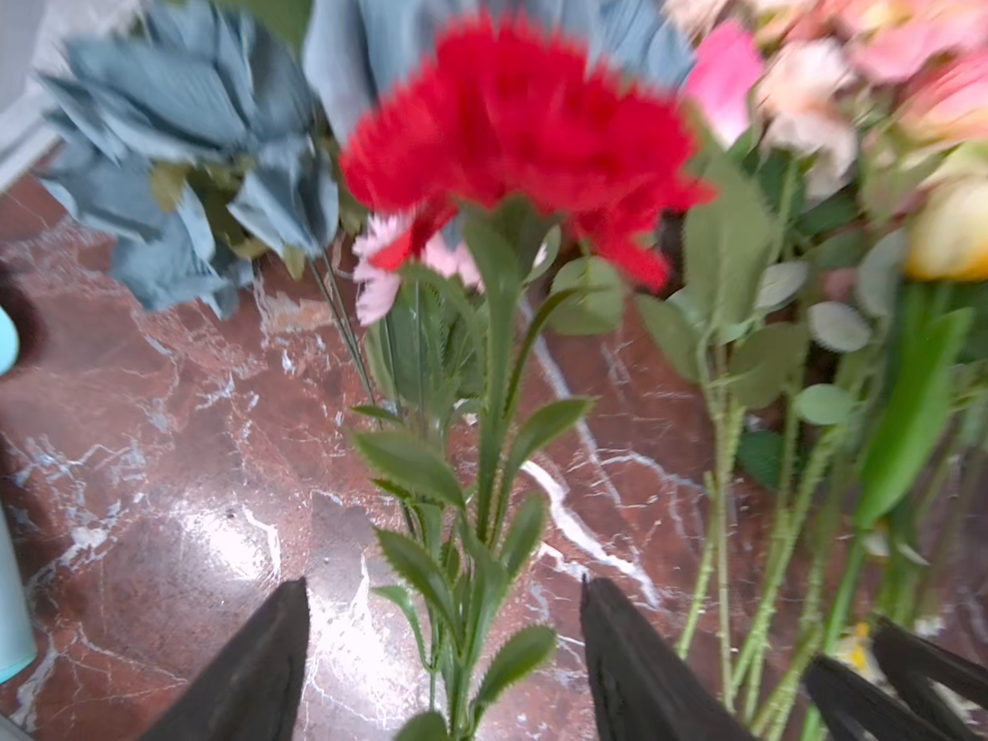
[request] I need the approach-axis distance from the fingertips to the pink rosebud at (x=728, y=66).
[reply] 16 cm
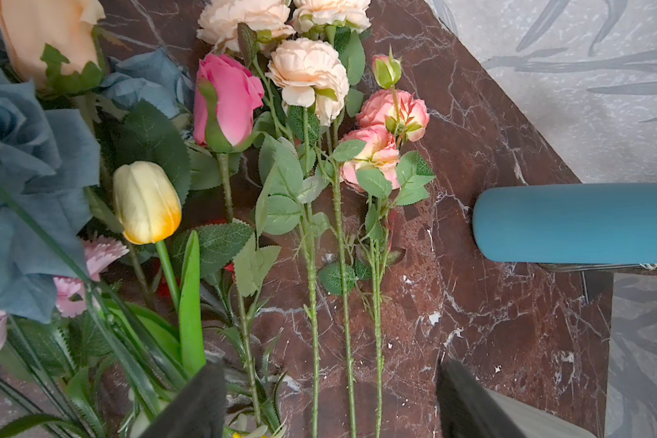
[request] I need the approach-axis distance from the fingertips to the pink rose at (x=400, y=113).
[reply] 27 cm
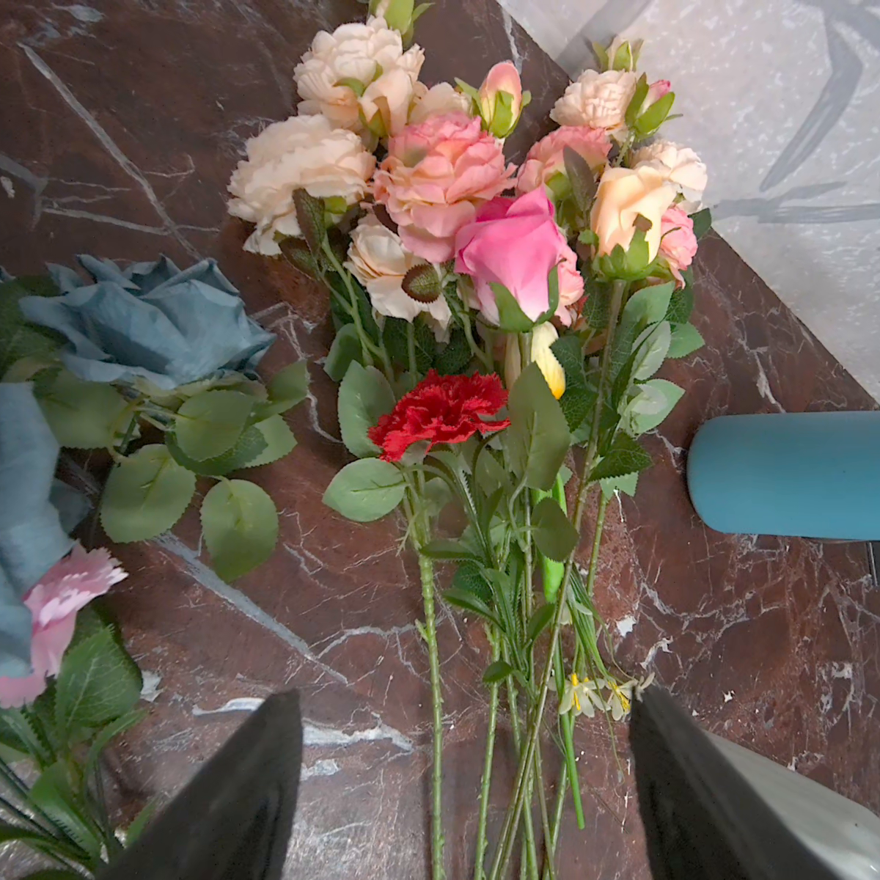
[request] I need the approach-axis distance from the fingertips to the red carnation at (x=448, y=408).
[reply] 15 cm
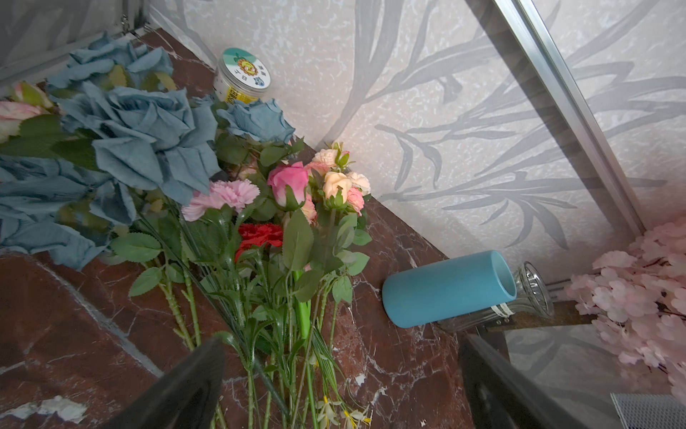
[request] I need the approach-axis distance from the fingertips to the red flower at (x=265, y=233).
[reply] 18 cm
